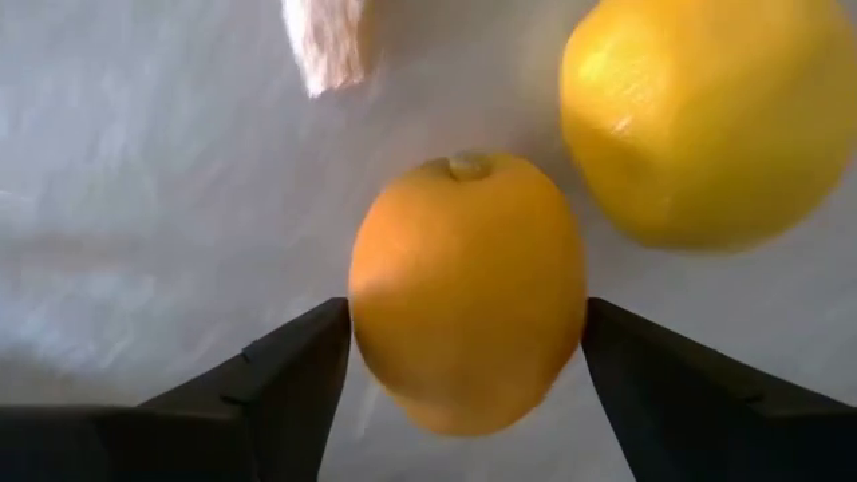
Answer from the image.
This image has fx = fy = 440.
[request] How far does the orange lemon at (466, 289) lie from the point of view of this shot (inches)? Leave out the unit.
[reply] 3.3
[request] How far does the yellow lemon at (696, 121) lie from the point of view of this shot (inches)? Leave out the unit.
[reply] 2.9
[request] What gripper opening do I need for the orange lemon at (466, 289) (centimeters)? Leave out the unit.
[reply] 5.1
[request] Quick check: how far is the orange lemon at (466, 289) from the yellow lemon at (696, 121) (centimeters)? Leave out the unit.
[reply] 5.0
